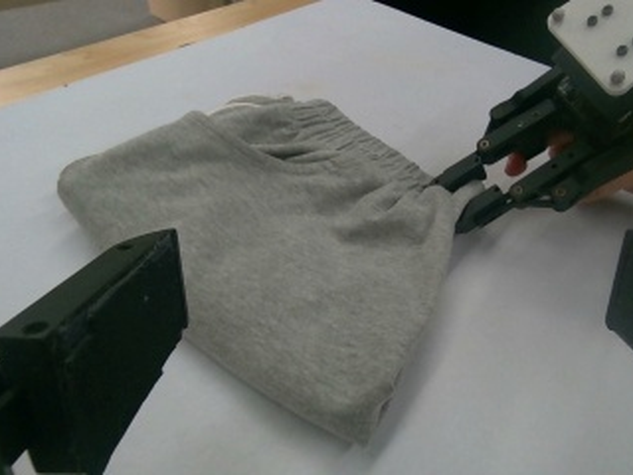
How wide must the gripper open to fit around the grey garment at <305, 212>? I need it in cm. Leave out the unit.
19.9

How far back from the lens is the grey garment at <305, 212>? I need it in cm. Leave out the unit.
26.3

